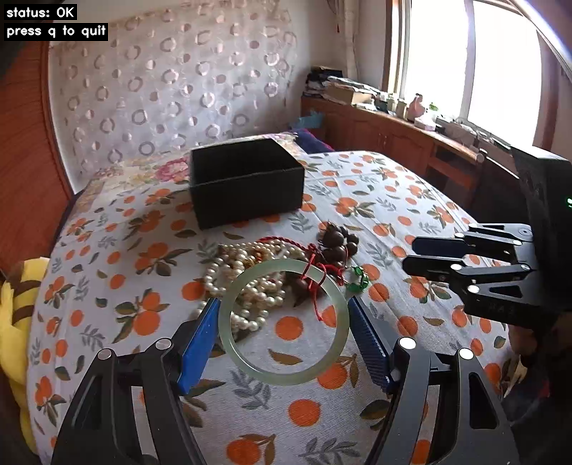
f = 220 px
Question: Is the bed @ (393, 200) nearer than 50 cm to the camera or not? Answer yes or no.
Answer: yes

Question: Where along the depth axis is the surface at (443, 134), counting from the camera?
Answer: 114.3 cm

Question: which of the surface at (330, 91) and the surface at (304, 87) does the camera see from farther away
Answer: the surface at (304, 87)

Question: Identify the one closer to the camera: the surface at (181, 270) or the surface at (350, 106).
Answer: the surface at (181, 270)

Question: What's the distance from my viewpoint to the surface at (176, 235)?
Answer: 23.2 cm

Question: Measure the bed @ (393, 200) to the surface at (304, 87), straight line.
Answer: 222.3 cm

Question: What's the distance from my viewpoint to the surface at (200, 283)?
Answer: 18.7 cm

